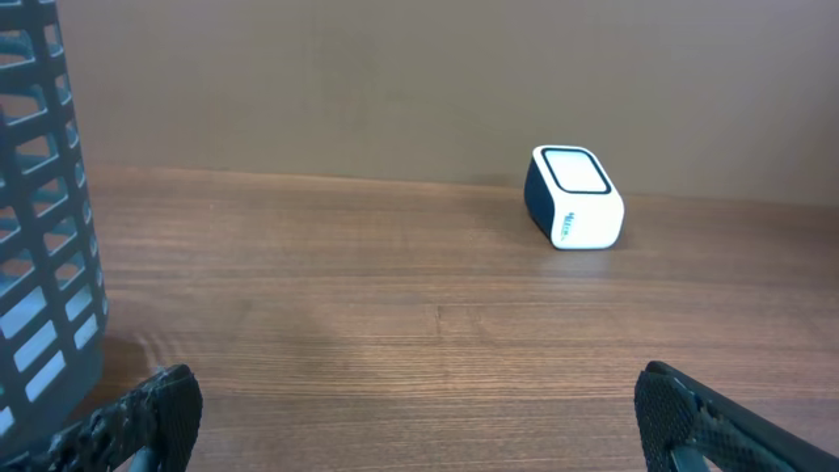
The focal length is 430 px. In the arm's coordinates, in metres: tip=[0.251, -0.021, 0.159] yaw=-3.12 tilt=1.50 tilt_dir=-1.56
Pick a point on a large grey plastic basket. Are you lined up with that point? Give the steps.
Large grey plastic basket: pixel (32, 224)
Where the gripper would land if lowered vertically: below the image
Offset right in the image: about -0.181 m
Offset up in the image: about 0.109 m
Image right, in the arm's axes = (cos(yaw), sin(yaw)) = (cos(-3.12), sin(-3.12)) = (-1.000, -0.022)
Image up, in the arm's axes = (-sin(yaw), cos(yaw)) = (0.022, -1.000)
Move = offset right * image right + offset up * image up = -0.181 * (-1.000, -0.022) + 0.109 * (0.022, -1.000) = (0.183, -0.105) m
Goal = tip + move = (0.251, -0.021) + (0.183, -0.105) = (0.434, -0.126) m
Distance to move = sqrt(0.183^2 + (-0.105)^2) = 0.211 m
Lined up (within 0.02 m)? 0.211 >= 0.02, so no
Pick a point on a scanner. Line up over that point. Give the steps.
Scanner: pixel (574, 197)
Where the gripper would land if lowered vertically: below the image
Offset right in the image: about 0.187 m
Offset up in the image: about 0.375 m
Image right, in the arm's axes = (cos(yaw), sin(yaw)) = (cos(-3.12), sin(-3.12)) = (-1.000, -0.022)
Image up, in the arm's axes = (-sin(yaw), cos(yaw)) = (0.022, -1.000)
Move = offset right * image right + offset up * image up = 0.187 * (-1.000, -0.022) + 0.375 * (0.022, -1.000) = (-0.179, -0.379) m
Goal = tip + move = (0.251, -0.021) + (-0.179, -0.379) = (0.072, -0.400) m
Distance to move = sqrt((-0.179)^2 + (-0.379)^2) = 0.419 m
Already lined up (within 0.02 m)? 0.419 >= 0.02, so no
